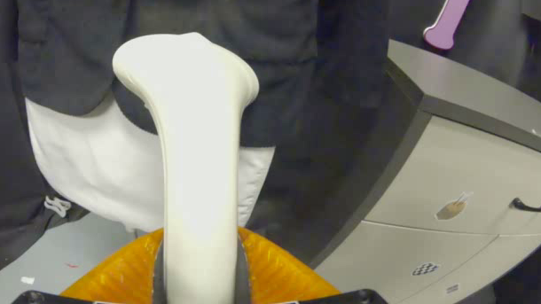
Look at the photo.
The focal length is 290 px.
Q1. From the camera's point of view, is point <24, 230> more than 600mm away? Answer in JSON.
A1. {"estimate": true}

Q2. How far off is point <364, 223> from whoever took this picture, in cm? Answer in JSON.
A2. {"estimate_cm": 33.8}

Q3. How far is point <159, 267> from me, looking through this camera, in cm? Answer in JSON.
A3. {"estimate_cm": 10.0}

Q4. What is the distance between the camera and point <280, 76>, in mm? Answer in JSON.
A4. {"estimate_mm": 268}

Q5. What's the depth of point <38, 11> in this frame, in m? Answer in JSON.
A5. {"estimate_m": 0.207}

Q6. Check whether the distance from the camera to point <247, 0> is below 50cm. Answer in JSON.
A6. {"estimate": true}

